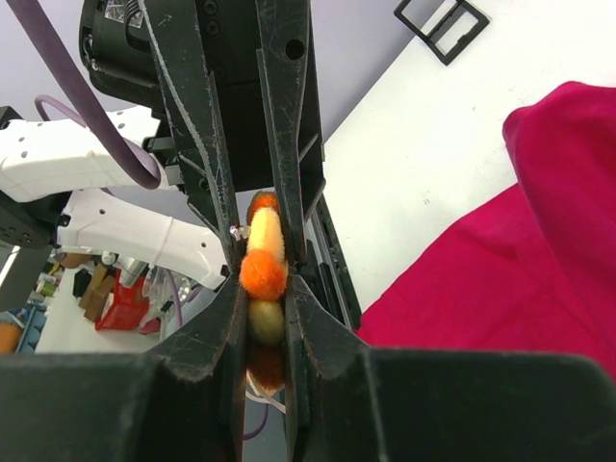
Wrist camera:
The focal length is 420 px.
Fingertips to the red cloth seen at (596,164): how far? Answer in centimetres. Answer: 23
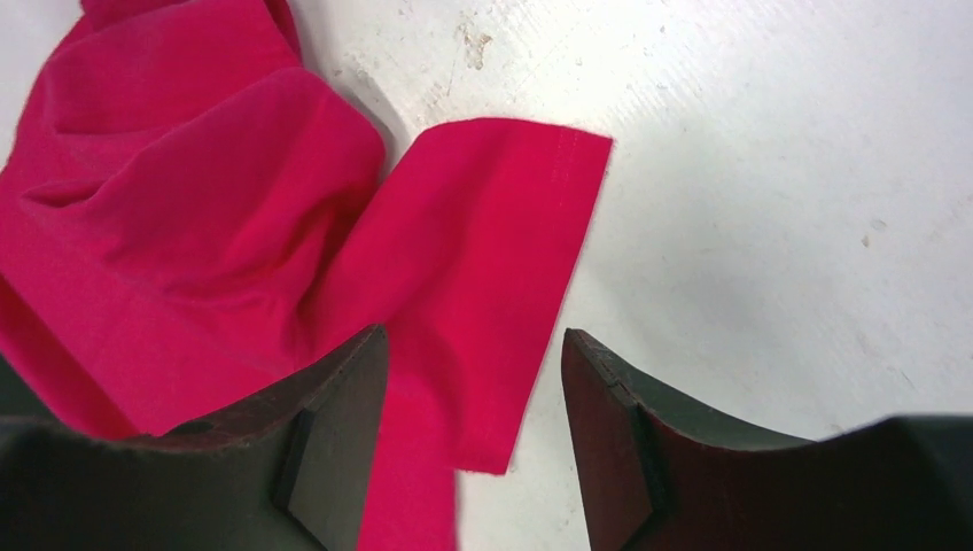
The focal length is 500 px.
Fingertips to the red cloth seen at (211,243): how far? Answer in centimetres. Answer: 12
